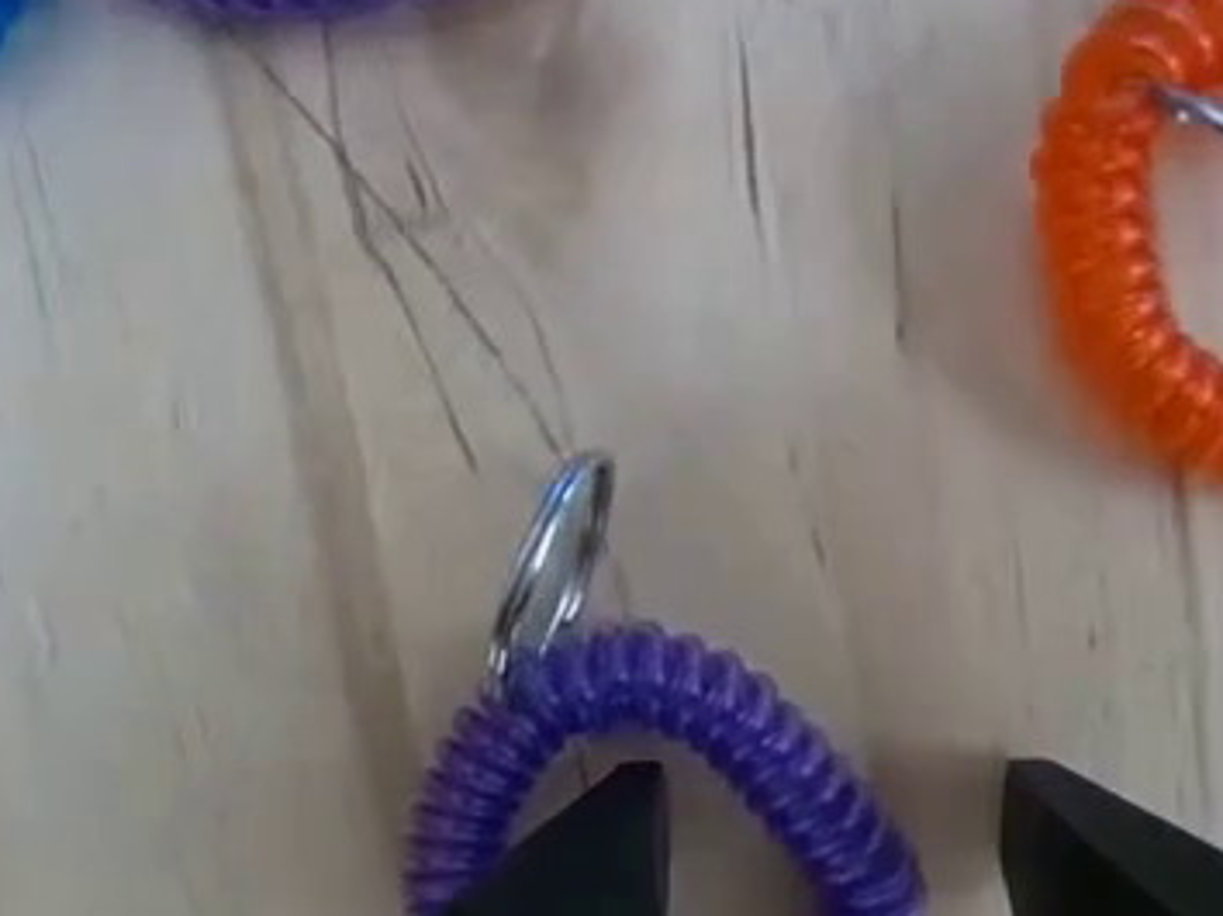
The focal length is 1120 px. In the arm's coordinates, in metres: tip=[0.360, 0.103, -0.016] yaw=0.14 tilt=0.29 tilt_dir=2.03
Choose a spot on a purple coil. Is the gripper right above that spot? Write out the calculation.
Purple coil: at (616, 679)
Spot straight below the gripper: (859, 800)
Gap right in the picture ≈ -0.021 m
Gap up in the picture ≈ 0.013 m
Picture right, in the arm's axes = (cos(yaw), sin(yaw)) = (cos(0.14), sin(0.14)) = (0.990, 0.140)
Picture up, in the arm's axes = (-sin(yaw), cos(yaw)) = (-0.140, 0.990)
Move = gap right × picture right + gap up × picture up = -0.021 × (0.990, 0.140) + 0.013 × (-0.140, 0.990) = (-0.023, 0.010) m
Goal = tip + move = (0.360, 0.103) + (-0.023, 0.010) = (0.337, 0.113) m
Length of the move = √((-0.023)² + 0.010²) = 0.025 m
Lined up (within 0.02 m)? 0.025 ≥ 0.02, so no
